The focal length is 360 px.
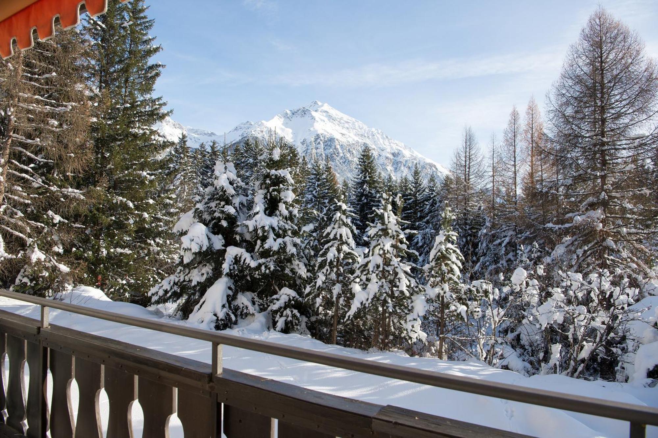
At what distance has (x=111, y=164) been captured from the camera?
648 inches

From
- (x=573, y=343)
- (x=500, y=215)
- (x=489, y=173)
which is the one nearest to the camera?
(x=573, y=343)

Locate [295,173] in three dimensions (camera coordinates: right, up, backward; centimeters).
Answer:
(-185, 256, -2012)

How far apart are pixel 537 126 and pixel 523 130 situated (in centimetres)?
96

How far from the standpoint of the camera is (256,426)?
5.39ft

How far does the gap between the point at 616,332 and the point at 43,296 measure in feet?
56.1

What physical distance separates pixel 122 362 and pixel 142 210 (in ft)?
58.5

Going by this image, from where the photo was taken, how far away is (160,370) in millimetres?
1925

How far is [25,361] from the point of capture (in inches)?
111

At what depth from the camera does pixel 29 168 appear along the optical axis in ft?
41.1

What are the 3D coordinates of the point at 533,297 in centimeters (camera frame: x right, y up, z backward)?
(554, -214, -975)

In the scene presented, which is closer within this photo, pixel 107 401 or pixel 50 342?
pixel 50 342

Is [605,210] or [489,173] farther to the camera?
[489,173]

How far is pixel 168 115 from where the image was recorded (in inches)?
786

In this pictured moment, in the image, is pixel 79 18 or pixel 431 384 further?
pixel 79 18

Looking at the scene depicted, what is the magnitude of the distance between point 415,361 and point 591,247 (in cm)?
952

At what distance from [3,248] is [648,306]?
56.7 feet

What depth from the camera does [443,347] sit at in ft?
49.5

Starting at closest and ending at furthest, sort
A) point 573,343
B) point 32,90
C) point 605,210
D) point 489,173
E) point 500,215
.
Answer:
point 573,343
point 32,90
point 605,210
point 500,215
point 489,173

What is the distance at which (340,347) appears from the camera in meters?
10.2

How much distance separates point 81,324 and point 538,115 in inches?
1218

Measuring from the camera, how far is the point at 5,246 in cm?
1175

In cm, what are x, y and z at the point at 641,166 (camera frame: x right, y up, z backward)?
(1174, 199, -1349)
